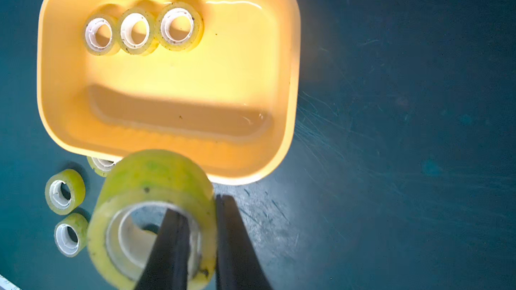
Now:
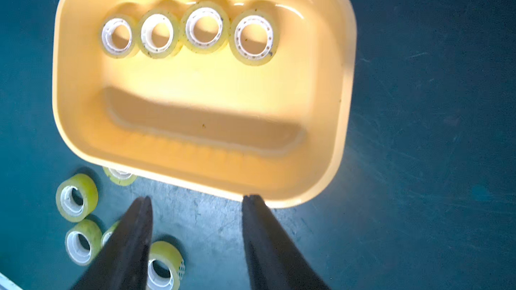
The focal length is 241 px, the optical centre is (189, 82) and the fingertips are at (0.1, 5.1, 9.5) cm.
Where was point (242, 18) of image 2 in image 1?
[211, 15]
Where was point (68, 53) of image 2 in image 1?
[52, 51]
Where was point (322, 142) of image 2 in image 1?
[281, 124]
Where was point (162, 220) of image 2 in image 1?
[145, 210]
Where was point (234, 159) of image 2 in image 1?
[207, 146]
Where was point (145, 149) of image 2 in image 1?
[126, 140]
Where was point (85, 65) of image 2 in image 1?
[69, 63]
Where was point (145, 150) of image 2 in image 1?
[126, 141]
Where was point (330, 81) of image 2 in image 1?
[284, 68]
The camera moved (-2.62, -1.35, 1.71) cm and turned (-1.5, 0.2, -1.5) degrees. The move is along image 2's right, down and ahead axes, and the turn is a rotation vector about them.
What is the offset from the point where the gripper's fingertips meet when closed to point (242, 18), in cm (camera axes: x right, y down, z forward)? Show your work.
Same point in image 1: (211, 15)
Lens distortion: small
Without the rotation = (211, 15) rotated by (1.5, -0.2, 1.5) degrees = (212, 9)
Disparity in x = 212 − 242 = -30 px
Pixels from centre = 212 − 189 = 23 px
Depth = (focal length × move right − pixels from centre × move ahead) / disparity = (241 × (-2.62) − 23 × 1.71) / (-30) = (-631.42 − 39.33) / (-30) = -670.75 / (-30) = 22.4 cm
Right of the camera ≈ 4.9 cm
Down from the camera ≈ -5.5 cm
From the fingertips = (right, down, depth) − fingertips = (4.9, -5.5, 22.4) − (0.1, 5.1, 9.5) = (4.8, -10.6, 12.9) cm
Between the fingers? no
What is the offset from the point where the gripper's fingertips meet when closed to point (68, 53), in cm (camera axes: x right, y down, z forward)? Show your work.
Same point in image 1: (52, 51)
Lens distortion: small
Without the rotation = (52, 51) rotated by (1.5, -0.2, 1.5) degrees = (51, 41)
Disparity in x = 51 − 68 = -17 px
Pixels from centre = 51 − 189 = -138 px
Depth = (focal length × move right − pixels from centre × move ahead) / disparity = (241 × (-2.62) − (-138) × 1.71) / (-17) = (-631.42 − (-235.98)) / (-17) = -395.44 / (-17) = 23.3 cm
Right of the camera ≈ -11.6 cm
Down from the camera ≈ -2.6 cm
From the fingertips = (right, down, depth) − fingertips = (-11.6, -2.6, 23.3) − (0.1, 5.1, 9.5) = (-11.7, -7.7, 13.8) cm
Between the fingers? no
